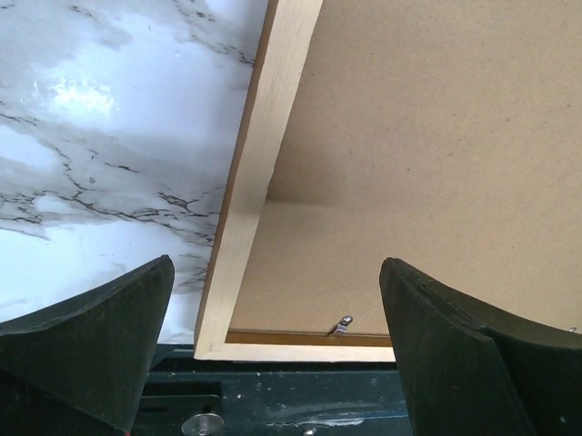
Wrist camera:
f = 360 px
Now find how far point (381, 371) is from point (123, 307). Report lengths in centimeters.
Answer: 24.3
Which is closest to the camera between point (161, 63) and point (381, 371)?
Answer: point (161, 63)
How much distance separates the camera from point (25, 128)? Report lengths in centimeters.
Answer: 13.9
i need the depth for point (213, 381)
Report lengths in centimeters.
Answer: 25.2
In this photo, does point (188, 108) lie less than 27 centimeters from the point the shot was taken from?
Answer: yes
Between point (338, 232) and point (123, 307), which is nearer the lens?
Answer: point (123, 307)
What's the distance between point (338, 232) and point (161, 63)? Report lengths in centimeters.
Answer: 11.2
